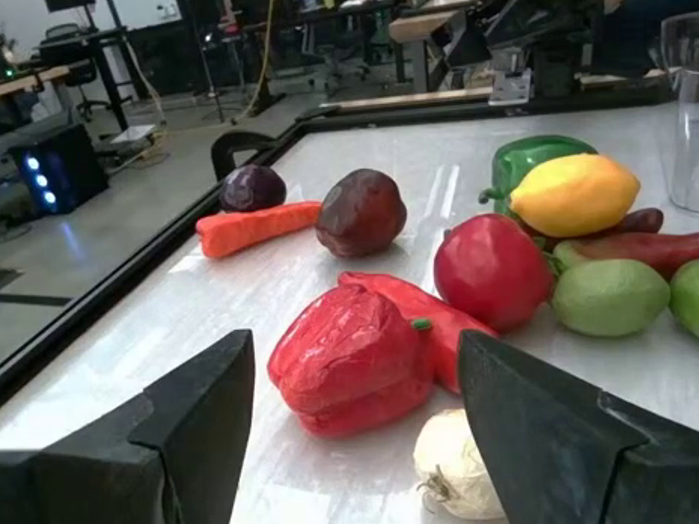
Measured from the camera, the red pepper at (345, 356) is 0.2 meters away.
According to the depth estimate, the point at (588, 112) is 0.6 meters from the camera.
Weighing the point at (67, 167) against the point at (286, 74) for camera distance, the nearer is the point at (67, 167).
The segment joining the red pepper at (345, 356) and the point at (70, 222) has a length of 3.4 meters.
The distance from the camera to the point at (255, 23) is 4.0 meters.
